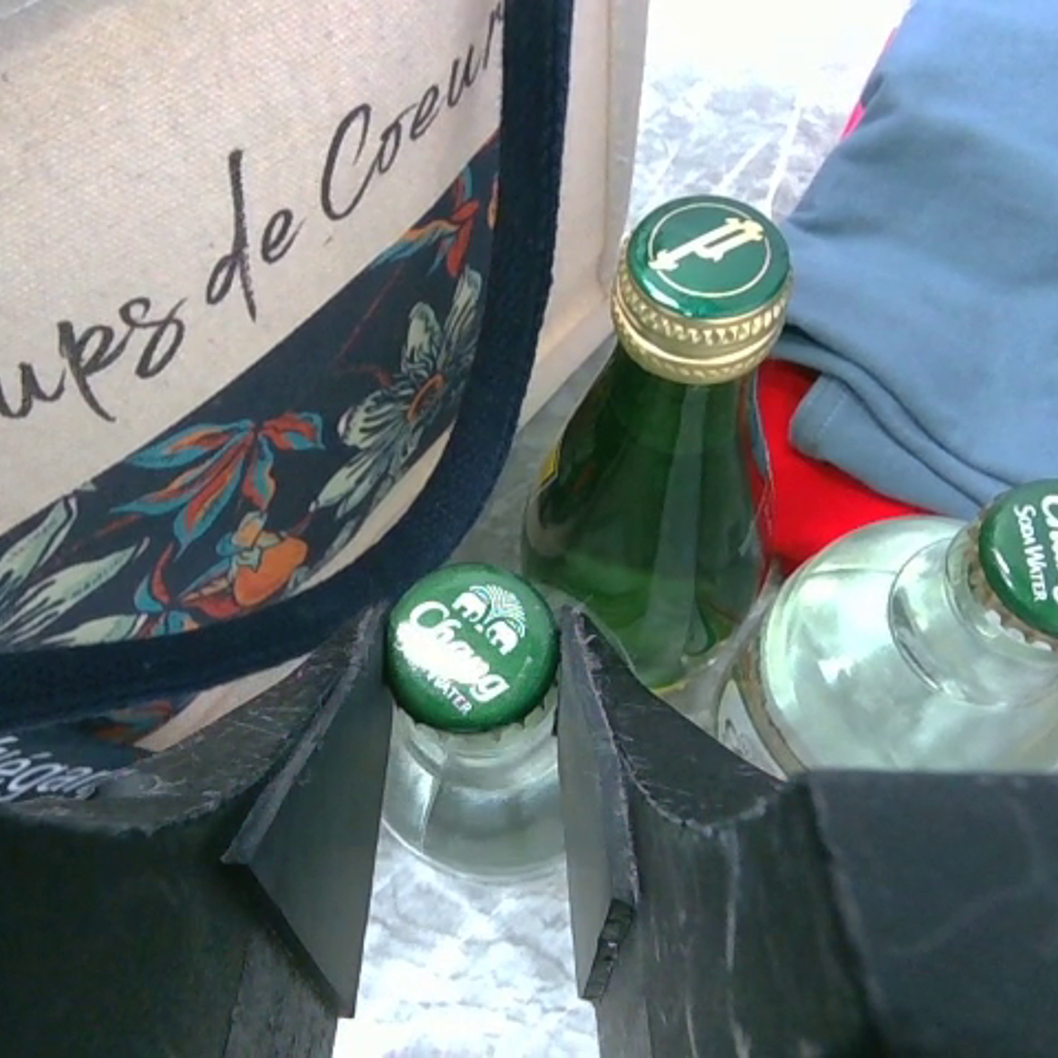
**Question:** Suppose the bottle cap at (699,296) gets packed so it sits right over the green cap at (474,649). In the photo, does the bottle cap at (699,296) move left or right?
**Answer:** left

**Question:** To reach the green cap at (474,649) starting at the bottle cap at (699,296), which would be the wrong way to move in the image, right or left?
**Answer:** right

